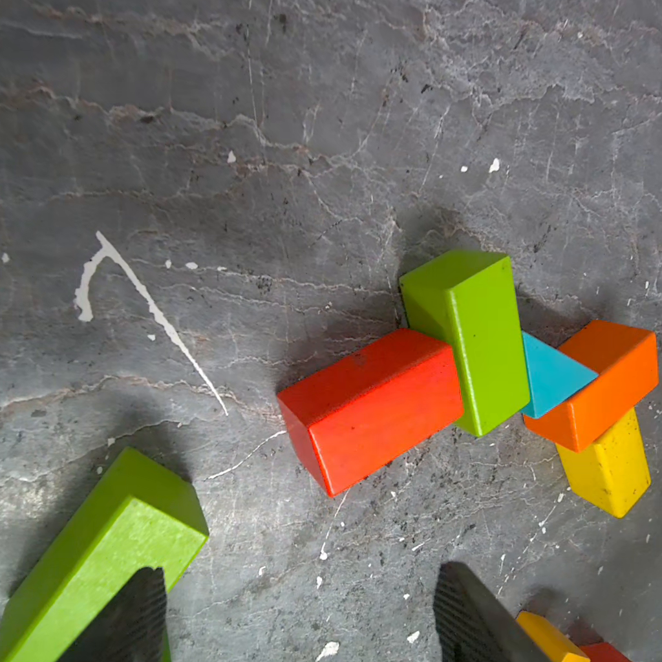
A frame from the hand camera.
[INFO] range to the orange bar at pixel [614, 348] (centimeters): 20.2
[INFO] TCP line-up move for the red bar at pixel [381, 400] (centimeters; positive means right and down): [2.7, -1.0]
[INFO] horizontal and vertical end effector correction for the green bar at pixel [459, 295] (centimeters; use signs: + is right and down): [5.4, -3.8]
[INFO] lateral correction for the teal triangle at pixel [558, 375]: right
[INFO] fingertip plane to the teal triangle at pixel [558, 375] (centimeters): 9.4
